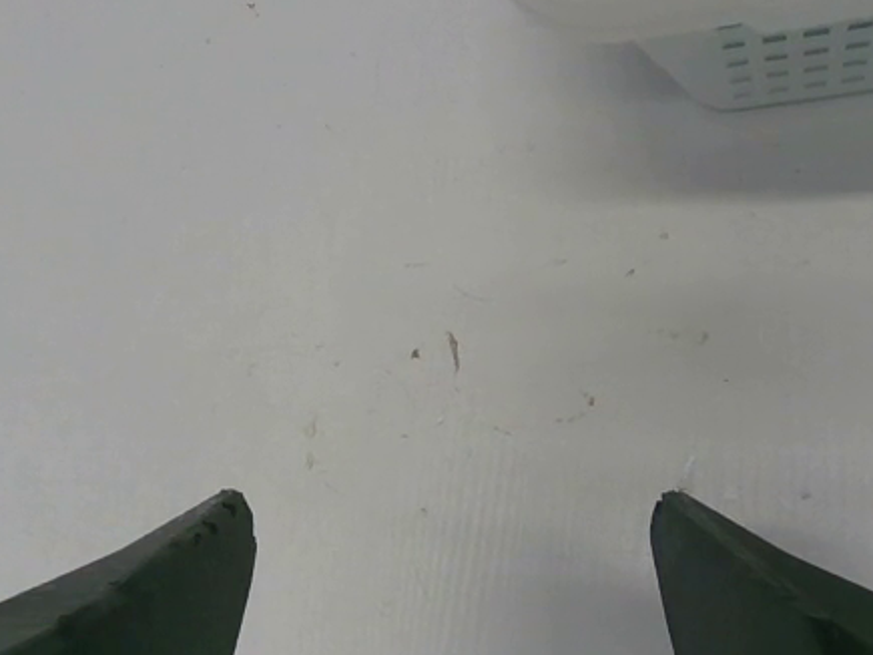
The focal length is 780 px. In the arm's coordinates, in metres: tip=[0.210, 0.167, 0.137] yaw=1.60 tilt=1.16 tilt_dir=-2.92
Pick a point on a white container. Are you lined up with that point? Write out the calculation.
White container: pixel (759, 17)
Going straight down, the gripper lands at: (606, 553)
Gap right in the image ≈ 0.063 m
Gap up in the image ≈ 0.105 m
Image right, in the arm's axes = (cos(yaw), sin(yaw)) = (cos(1.60), sin(1.60)) = (-0.029, 1.000)
Image up, in the arm's axes = (-sin(yaw), cos(yaw)) = (-1.000, -0.029)
Move = gap right · image right + gap up · image up = 0.063 · (-0.029, 1.000) + 0.105 · (-1.000, -0.029) = (-0.107, 0.060) m
New position = tip + move = (0.210, 0.167) + (-0.107, 0.060) = (0.103, 0.227) m
Distance to move = √((-0.107)² + 0.060²) = 0.123 m
Lined up (within 0.02 m)? 0.123 ≥ 0.02, so no
